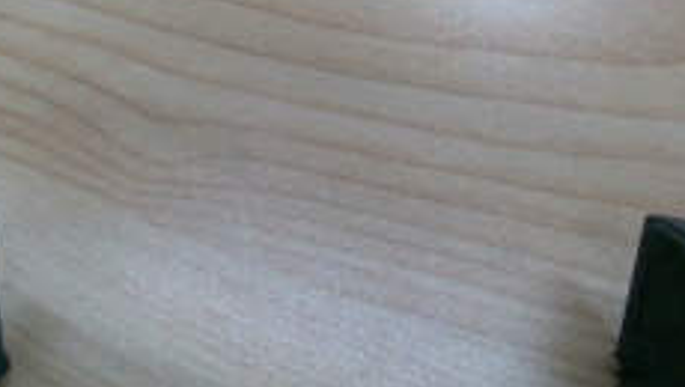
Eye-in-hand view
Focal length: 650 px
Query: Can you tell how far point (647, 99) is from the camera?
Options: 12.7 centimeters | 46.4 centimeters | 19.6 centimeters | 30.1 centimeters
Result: 12.7 centimeters
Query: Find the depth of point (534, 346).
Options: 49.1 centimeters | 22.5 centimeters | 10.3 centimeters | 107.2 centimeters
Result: 10.3 centimeters
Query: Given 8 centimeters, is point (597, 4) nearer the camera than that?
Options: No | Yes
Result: No
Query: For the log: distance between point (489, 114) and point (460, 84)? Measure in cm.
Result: 0.8 centimeters
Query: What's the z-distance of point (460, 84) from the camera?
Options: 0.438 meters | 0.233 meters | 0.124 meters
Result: 0.124 meters
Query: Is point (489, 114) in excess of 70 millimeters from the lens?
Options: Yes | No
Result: Yes
